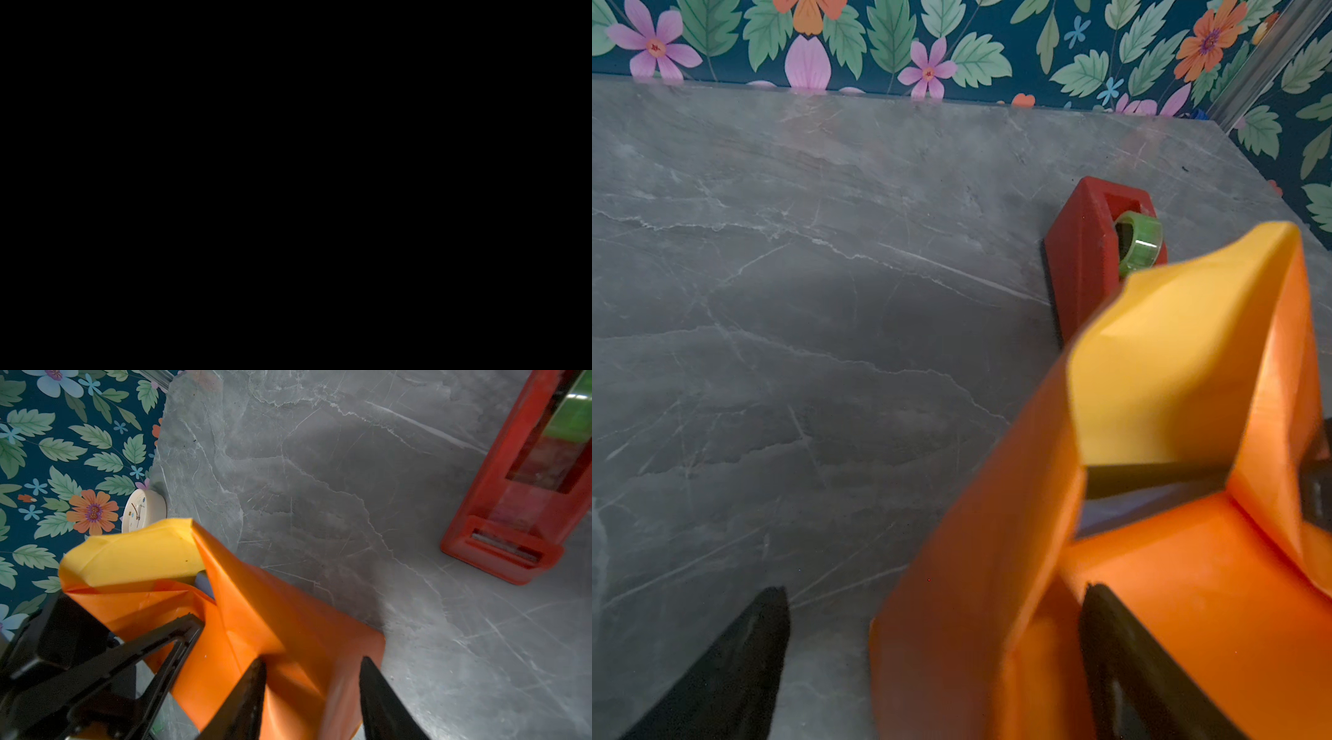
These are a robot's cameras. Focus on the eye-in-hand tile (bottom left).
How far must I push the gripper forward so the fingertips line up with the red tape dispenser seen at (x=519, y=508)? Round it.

about 6 centimeters

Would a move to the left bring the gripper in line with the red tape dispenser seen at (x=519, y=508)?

no

